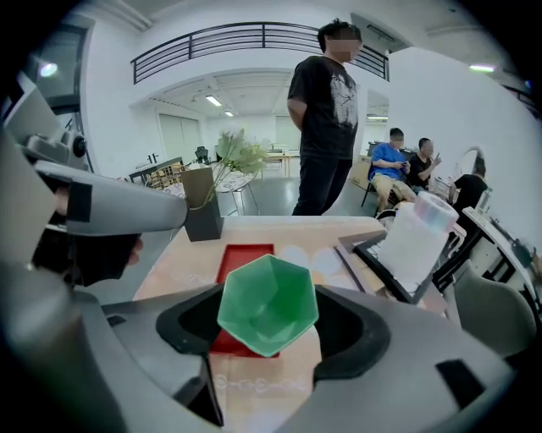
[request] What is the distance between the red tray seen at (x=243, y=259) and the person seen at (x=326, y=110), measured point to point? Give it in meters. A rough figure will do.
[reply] 0.73 m
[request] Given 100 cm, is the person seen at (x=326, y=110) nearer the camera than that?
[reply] Yes
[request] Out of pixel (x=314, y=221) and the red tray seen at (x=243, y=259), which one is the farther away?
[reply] Pixel (x=314, y=221)
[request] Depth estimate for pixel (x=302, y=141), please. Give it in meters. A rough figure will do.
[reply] 0.63 m
